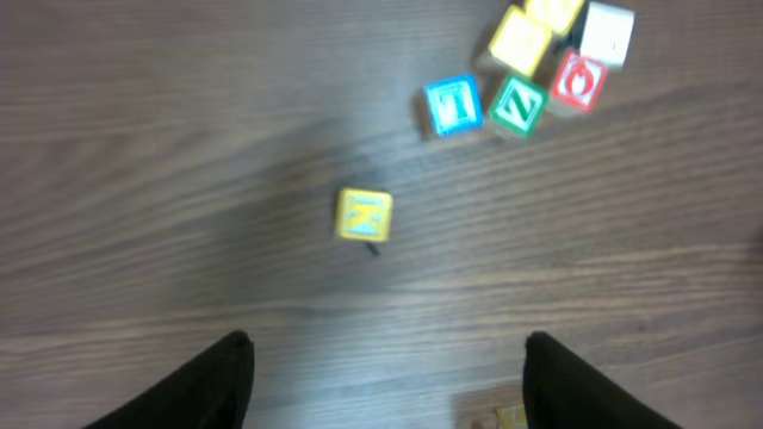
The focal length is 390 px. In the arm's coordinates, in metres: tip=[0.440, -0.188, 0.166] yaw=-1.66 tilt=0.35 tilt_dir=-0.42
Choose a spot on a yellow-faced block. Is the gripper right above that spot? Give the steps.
Yellow-faced block: at (364, 210)
Where the gripper would land: (353, 241)
Gap right in the image ≈ 0.006 m
Gap up in the image ≈ 0.019 m
Image right, in the arm's axes = (cos(yaw), sin(yaw)) = (cos(-1.66), sin(-1.66)) = (-0.089, -0.996)
Image up, in the arm's axes = (-sin(yaw), cos(yaw)) = (0.996, -0.089)
Move = gap right × image right + gap up × image up = 0.006 × (-0.089, -0.996) + 0.019 × (0.996, -0.089) = (0.018, -0.008) m
Goal = tip + move = (0.440, -0.188) + (0.018, -0.008) = (0.458, -0.196) m
Distance to move = √(0.018² + (-0.008)²) = 0.01970 m
Lined up (within 0.02 m)? 0.01970 < 0.02, so yes
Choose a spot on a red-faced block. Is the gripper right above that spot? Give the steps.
Red-faced block: at (581, 75)
Where the gripper would land: (353, 241)
Gap right in the image ≈ 0.139 m
Gap up in the image ≈ 0.103 m
Image right, in the arm's axes = (cos(yaw), sin(yaw)) = (cos(-1.66), sin(-1.66)) = (-0.089, -0.996)
Image up, in the arm's axes = (-sin(yaw), cos(yaw)) = (0.996, -0.089)
Move = gap right × image right + gap up × image up = 0.139 × (-0.089, -0.996) + 0.103 × (0.996, -0.089) = (0.090, -0.148) m
Goal = tip + move = (0.440, -0.188) + (0.090, -0.148) = (0.530, -0.336) m
Distance to move = √(0.090² + (-0.148)²) = 0.173 m
Lined up (within 0.02 m)? 0.173 ≥ 0.02, so no
